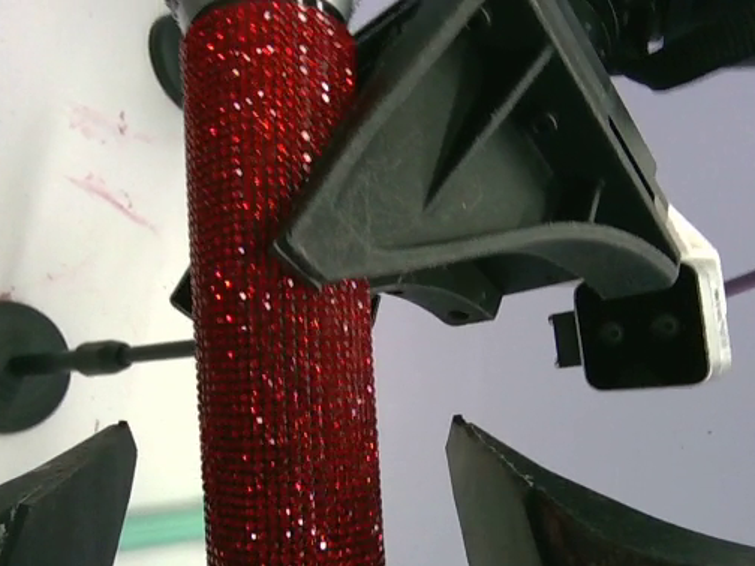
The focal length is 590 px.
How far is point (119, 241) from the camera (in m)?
0.592
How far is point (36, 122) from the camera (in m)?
0.523
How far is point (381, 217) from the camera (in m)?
0.117
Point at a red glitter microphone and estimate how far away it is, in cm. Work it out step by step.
Position in the image: (285, 352)
Opposite edges: (199, 364), (370, 353)
Span in the image = sqrt((370 - 199)^2 + (364 - 353)^2) = 171 px
Real span ≈ 3.5 cm
Distance = focal length * real span / span in the image = 590 * 3.5 / 171 = 12.1 cm
